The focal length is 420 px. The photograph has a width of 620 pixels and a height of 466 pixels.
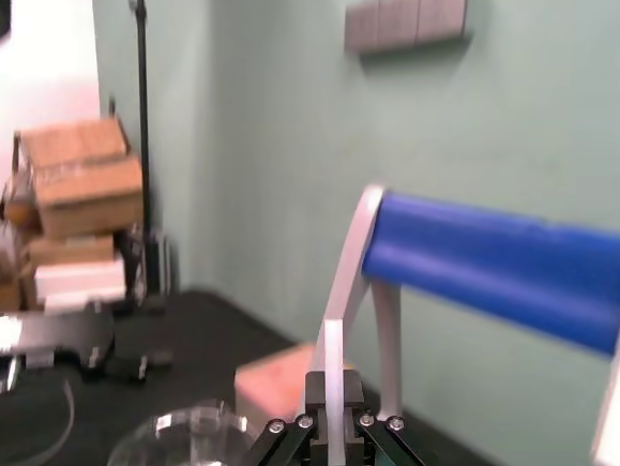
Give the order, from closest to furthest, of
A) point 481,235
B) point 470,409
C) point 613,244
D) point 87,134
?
point 613,244
point 481,235
point 470,409
point 87,134

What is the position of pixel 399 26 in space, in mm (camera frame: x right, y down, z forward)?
(156, -358, 728)

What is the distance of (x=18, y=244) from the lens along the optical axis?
77.10 inches

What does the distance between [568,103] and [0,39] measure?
47.48 inches

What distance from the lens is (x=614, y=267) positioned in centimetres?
23.4

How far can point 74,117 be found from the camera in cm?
223.3

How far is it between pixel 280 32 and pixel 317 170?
36.6cm

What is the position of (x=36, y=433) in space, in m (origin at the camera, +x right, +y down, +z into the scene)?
(-0.282, 0.207, 0.428)

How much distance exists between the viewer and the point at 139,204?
1.78 m

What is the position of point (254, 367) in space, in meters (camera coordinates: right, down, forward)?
(-0.064, 0.155, 0.482)

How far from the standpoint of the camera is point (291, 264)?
3.674 ft

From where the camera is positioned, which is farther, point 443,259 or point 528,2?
point 528,2

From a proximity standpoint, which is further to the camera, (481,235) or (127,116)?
(127,116)

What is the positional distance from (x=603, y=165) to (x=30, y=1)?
2.51 meters

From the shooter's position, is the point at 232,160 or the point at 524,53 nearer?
the point at 524,53

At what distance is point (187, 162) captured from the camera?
60.27 inches

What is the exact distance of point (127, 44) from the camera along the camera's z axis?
73.46 inches

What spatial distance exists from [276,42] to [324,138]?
303mm

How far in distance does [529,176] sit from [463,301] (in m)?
0.43

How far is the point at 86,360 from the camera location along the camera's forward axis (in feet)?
1.17

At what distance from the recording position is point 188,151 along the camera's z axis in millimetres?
1520

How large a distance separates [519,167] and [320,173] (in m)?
0.46

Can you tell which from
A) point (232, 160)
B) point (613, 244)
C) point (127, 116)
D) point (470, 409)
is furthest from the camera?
point (127, 116)
